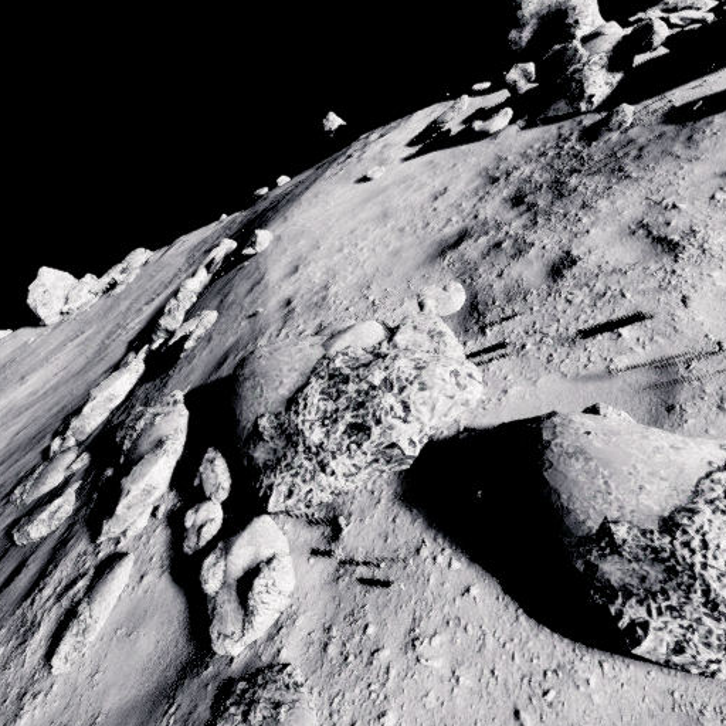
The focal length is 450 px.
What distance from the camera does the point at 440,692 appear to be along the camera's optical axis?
2812mm

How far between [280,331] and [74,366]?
14213 millimetres

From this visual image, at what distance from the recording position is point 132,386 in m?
9.47

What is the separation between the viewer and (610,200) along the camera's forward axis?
6.23 meters

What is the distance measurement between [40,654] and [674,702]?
17.9 feet

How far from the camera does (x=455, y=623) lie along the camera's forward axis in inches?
121

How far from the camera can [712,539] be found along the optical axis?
2497 millimetres

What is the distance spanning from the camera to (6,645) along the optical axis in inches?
193

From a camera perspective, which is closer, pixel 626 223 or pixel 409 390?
pixel 409 390

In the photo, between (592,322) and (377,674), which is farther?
(592,322)

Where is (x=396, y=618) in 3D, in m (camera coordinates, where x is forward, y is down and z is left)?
(3.28, 1.79, -0.23)

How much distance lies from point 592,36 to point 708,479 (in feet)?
36.4

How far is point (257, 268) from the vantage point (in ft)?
32.9

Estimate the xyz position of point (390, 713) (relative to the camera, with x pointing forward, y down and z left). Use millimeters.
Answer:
(2843, 2113, -159)

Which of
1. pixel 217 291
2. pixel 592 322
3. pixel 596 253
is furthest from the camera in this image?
pixel 217 291

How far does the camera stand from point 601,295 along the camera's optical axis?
483 cm

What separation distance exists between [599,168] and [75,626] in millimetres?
8977

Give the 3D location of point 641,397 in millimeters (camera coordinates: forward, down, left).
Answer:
(3733, 268, -2222)

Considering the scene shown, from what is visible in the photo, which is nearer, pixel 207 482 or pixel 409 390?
pixel 409 390

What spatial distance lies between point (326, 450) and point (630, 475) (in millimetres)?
2221

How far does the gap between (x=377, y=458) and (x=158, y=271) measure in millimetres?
21013

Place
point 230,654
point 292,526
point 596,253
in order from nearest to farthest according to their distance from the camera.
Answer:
point 230,654
point 292,526
point 596,253

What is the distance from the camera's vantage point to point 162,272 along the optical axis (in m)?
20.6
